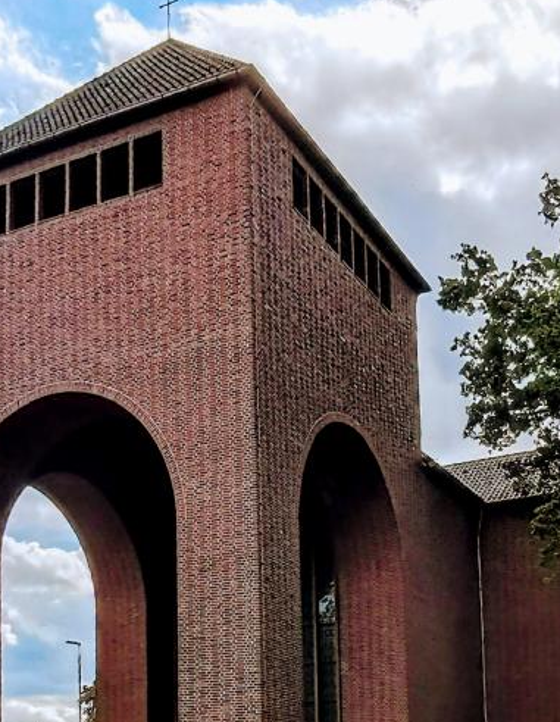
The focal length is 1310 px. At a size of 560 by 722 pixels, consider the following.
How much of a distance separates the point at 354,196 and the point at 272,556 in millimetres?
9561

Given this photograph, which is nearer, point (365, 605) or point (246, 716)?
point (246, 716)

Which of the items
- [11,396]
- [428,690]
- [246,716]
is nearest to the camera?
[246,716]

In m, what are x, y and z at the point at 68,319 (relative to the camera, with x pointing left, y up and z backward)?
(3.92, 0.76, -24.36)

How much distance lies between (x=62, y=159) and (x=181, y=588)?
8828 millimetres

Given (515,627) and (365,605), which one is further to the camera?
(515,627)

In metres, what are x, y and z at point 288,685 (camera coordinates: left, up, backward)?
(-0.15, -5.42, -21.63)

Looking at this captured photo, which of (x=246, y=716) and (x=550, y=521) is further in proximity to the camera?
(x=550, y=521)

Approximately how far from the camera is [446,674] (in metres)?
30.6

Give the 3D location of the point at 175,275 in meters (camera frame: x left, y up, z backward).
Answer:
(1.86, 1.51, -23.41)

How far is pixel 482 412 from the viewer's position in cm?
2776

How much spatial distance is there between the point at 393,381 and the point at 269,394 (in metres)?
7.78

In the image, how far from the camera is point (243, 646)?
20.9 meters

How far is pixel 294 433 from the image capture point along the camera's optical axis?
23543 millimetres

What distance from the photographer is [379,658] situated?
27.9m

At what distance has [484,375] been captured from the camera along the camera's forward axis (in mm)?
27794

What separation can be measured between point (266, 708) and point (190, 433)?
15.7ft

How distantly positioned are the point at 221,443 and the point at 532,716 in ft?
50.8

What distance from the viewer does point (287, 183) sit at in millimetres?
24917

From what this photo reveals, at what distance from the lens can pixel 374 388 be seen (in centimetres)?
2845

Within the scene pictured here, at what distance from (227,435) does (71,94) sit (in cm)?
973

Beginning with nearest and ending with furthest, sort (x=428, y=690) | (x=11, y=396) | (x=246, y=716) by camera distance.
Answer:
(x=246, y=716)
(x=11, y=396)
(x=428, y=690)

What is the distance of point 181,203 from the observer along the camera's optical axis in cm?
2373
